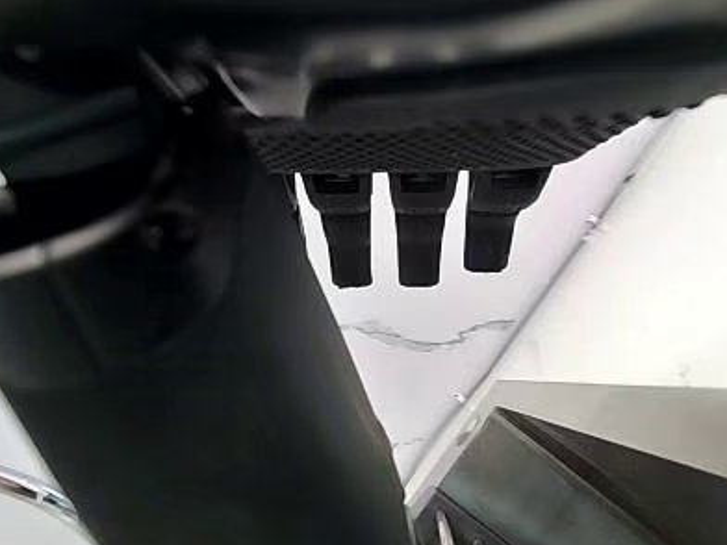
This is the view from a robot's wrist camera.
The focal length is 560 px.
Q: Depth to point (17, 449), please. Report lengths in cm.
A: 53.8 cm from the camera.
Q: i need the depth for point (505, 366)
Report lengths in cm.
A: About 51.7 cm from the camera.
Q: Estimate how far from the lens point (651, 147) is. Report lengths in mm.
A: Point (651, 147) sits about 537 mm away.
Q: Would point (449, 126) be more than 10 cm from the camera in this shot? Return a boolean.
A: False
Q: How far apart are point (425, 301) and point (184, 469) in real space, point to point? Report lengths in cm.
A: The distance is about 50.1 cm.
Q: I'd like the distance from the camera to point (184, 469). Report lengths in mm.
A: Maybe 56 mm.
